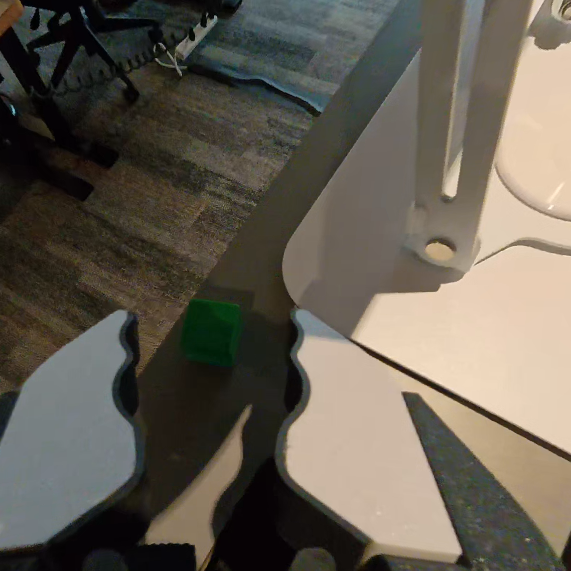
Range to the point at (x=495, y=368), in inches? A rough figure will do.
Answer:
6 inches.
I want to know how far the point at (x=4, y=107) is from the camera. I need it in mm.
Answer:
1482 millimeters.
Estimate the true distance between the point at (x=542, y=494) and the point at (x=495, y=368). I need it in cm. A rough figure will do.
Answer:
4 centimeters.
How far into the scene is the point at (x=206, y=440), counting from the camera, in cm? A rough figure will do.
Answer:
15 centimeters.
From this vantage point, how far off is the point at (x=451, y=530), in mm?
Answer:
66 millimeters.
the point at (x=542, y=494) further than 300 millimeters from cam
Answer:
No.
